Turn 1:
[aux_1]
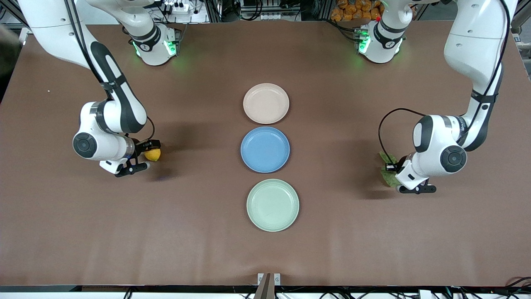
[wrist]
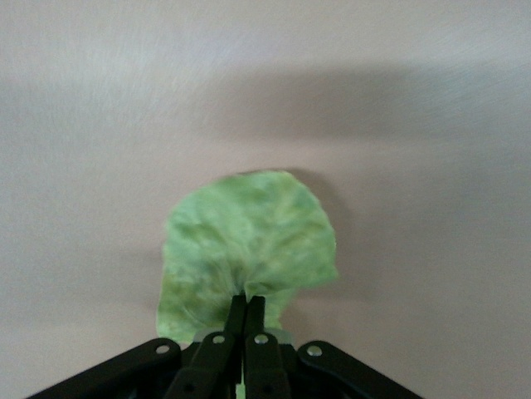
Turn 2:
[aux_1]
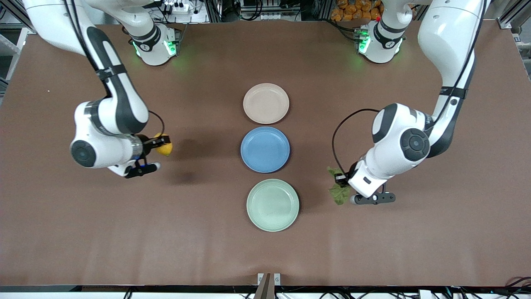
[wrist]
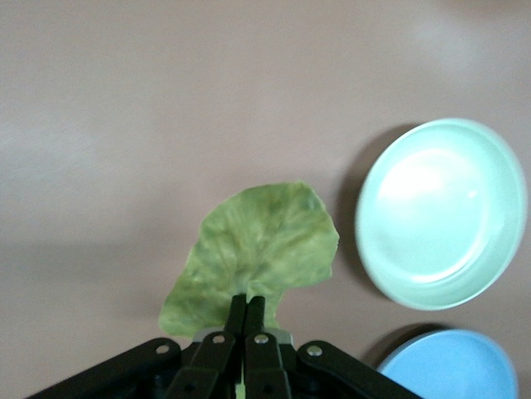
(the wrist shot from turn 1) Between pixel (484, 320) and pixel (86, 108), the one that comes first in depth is pixel (86, 108).
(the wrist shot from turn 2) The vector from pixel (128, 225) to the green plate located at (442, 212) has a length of 327 mm.
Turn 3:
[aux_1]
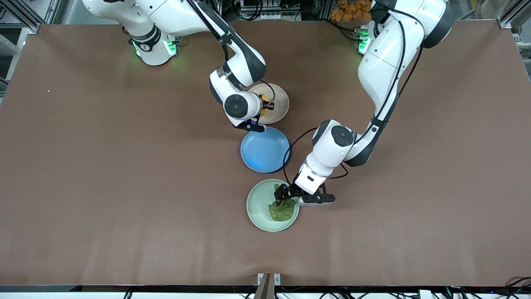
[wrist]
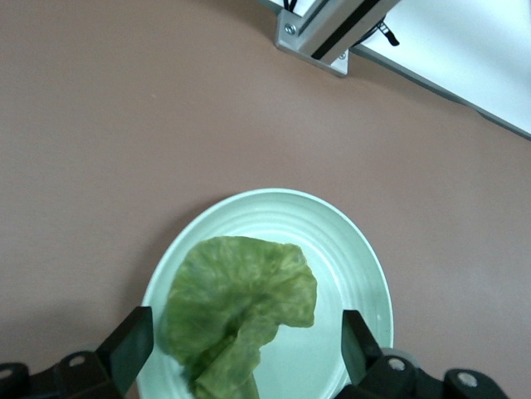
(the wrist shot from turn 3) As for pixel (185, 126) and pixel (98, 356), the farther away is pixel (185, 126).
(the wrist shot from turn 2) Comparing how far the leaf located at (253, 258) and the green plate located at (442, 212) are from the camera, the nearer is the leaf.
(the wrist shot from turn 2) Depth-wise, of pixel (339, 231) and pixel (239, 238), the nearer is pixel (239, 238).
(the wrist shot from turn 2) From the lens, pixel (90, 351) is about 303 mm away.
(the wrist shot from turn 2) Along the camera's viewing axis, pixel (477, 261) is 366 mm out.
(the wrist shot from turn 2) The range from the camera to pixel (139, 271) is 304 mm.
